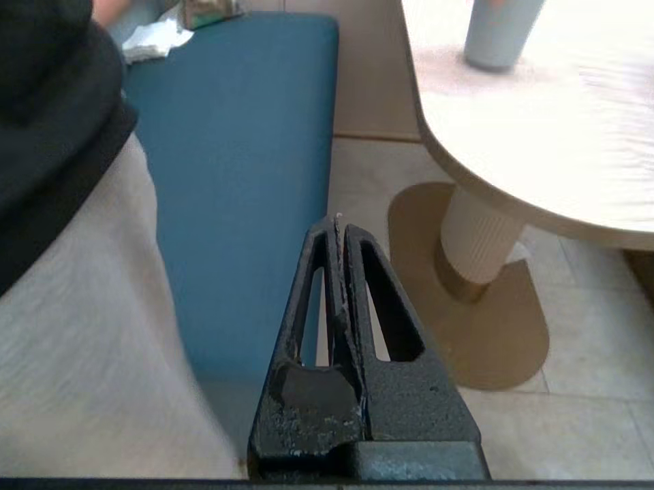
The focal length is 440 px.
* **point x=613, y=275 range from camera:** 129 centimetres.
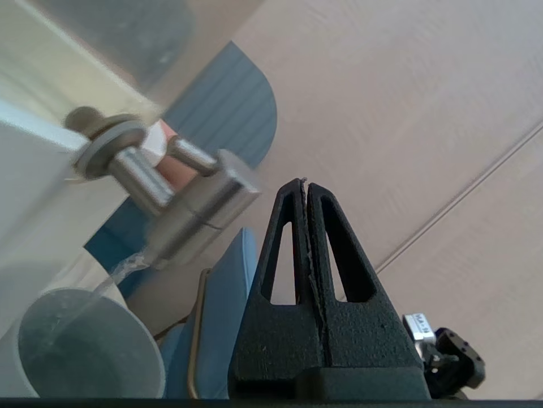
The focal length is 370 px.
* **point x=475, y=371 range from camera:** 38 centimetres.
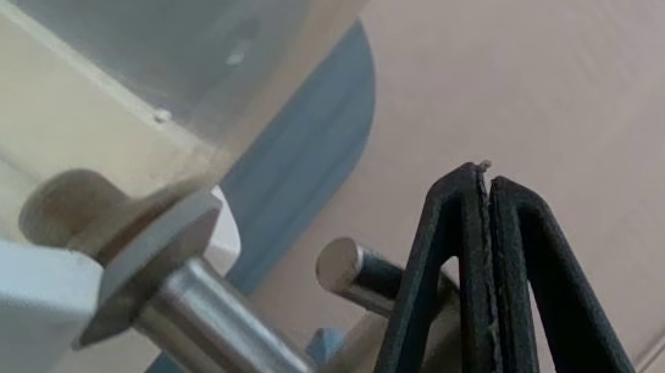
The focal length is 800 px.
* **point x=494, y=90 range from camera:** 93 centimetres.
